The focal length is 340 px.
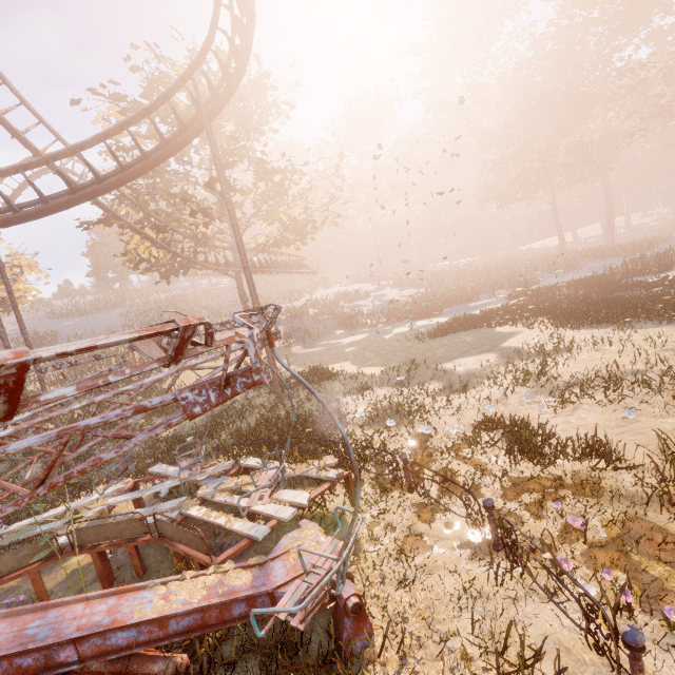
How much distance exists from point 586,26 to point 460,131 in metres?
17.8

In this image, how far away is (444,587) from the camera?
4336 millimetres

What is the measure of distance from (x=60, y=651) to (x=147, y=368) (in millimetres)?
4202

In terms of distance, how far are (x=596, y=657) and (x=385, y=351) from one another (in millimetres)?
14605

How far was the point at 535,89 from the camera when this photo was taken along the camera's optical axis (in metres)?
45.8

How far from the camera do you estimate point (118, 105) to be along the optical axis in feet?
66.1

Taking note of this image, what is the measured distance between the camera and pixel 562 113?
4306 cm

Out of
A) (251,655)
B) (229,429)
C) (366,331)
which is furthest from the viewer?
(366,331)

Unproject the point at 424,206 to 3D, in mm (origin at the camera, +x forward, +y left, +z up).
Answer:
(77250, -19916, 30055)

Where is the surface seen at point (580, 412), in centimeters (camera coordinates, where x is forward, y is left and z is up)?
(787, -567, -176)

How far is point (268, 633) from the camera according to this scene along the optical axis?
14.5 ft

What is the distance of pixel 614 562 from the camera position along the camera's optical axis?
421cm

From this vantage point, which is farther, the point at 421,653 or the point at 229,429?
the point at 229,429

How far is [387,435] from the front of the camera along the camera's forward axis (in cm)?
905

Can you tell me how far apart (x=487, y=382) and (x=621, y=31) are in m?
58.2

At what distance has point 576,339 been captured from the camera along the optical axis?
1140cm

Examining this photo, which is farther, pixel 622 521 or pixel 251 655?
pixel 622 521

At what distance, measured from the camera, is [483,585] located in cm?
429

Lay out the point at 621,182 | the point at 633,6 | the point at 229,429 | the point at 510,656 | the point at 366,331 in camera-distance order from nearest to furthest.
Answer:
the point at 510,656
the point at 229,429
the point at 366,331
the point at 633,6
the point at 621,182

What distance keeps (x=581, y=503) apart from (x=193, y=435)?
13.1 meters

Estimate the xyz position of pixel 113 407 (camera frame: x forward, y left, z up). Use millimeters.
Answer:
(4887, 3245, -1016)

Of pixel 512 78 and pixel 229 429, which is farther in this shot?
pixel 512 78

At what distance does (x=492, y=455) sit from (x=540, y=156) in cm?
5416
